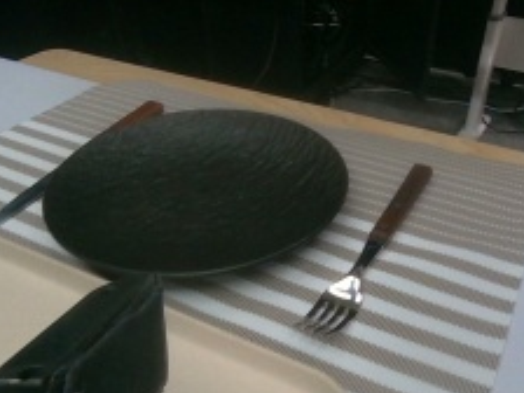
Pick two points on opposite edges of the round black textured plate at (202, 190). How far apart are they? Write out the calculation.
Actual span ~ 20.4 cm
Edge pixels: (45, 192), (345, 192)
Apparent span = 345 - 45 = 300 px
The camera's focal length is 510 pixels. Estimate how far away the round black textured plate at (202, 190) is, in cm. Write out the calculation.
Distance = focal length * actual span / apparent span = 510 * 20.4 / 300 = 34.7 cm
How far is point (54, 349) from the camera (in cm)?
6.6
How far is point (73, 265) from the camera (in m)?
0.32
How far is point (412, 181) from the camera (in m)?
0.38
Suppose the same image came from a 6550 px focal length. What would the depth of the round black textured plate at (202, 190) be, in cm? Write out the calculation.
Distance = focal length * actual span / apparent span = 6550 * 20.4 / 300 = 445.4 cm
